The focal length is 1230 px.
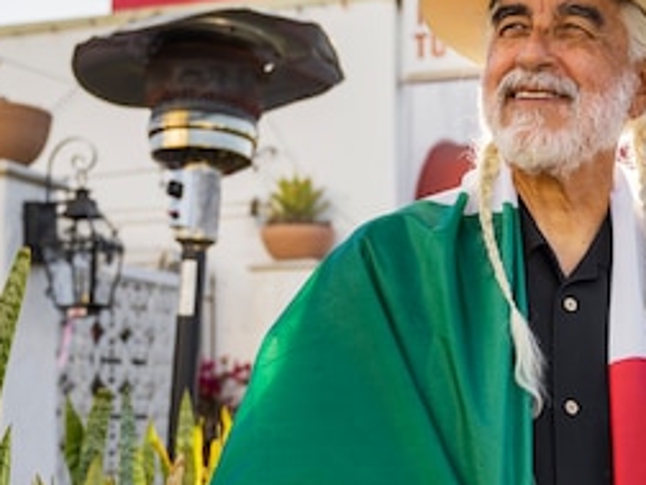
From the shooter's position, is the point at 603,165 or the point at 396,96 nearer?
the point at 603,165

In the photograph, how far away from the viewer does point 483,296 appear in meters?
2.01

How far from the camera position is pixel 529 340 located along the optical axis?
1.94m

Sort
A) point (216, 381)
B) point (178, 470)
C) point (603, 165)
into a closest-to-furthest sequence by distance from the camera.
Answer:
point (603, 165) → point (178, 470) → point (216, 381)

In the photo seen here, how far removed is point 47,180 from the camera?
7.26 metres

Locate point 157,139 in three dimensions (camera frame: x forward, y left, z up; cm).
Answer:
(446, 59, 37)

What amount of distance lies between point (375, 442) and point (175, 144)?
2737mm

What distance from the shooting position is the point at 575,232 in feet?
7.27

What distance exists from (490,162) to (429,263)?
0.35 meters

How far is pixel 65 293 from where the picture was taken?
7.18 metres

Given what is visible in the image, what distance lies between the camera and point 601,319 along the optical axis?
2.09 meters

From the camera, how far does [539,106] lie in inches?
85.9

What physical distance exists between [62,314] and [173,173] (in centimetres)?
321

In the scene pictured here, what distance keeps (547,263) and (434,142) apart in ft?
35.4

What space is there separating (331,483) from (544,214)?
0.72m

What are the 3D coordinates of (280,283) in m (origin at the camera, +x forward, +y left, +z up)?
(11.18, 0.38, -0.38)

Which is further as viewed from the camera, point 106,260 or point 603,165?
point 106,260

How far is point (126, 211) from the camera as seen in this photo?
41.6 ft

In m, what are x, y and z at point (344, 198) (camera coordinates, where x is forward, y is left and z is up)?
(12.35, -0.22, 0.43)

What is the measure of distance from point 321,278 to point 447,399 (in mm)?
295

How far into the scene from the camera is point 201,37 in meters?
4.38

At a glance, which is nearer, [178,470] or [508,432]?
[508,432]

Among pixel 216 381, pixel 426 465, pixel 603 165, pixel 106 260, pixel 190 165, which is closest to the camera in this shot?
pixel 426 465
